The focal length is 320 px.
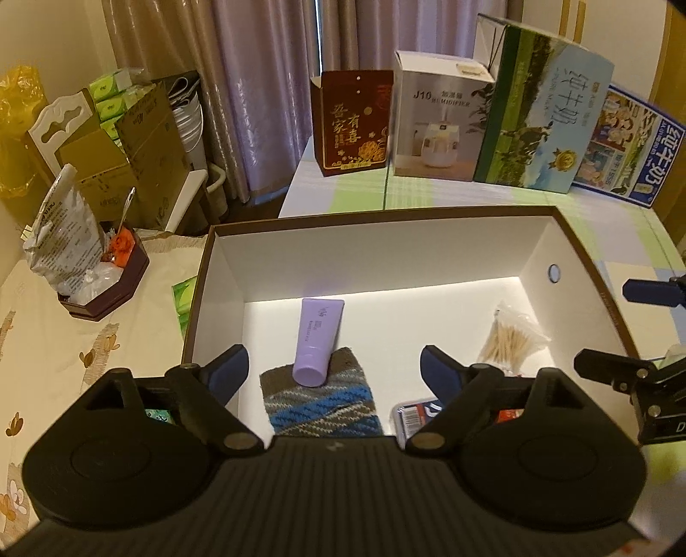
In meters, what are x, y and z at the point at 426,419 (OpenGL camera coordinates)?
(0.074, -0.119, -0.232)

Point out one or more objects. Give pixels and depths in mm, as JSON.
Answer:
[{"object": "purple tube", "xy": [317, 339], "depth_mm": 276}, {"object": "knitted sock", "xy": [322, 401], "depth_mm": 250}, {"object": "open box", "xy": [600, 299], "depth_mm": 209}]

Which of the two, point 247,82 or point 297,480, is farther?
point 247,82

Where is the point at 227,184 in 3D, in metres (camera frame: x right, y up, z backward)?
(-0.545, 0.444, -1.511)

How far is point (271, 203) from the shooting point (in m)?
1.670

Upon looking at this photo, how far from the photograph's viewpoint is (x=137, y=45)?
3.313 ft

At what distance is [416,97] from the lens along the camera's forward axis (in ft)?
1.236

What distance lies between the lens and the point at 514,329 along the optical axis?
0.294 m

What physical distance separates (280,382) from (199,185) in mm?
1043

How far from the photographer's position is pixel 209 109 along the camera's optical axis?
4.006 ft

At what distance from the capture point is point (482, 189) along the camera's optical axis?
18.26 inches

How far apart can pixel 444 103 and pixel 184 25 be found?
1.245 m

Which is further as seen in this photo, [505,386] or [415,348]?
[415,348]

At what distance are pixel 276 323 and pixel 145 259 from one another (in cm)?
63.6

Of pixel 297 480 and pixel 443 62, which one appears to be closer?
pixel 297 480

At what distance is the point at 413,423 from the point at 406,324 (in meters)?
0.114

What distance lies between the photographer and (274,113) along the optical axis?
132.6cm

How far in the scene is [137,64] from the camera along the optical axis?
1089 mm
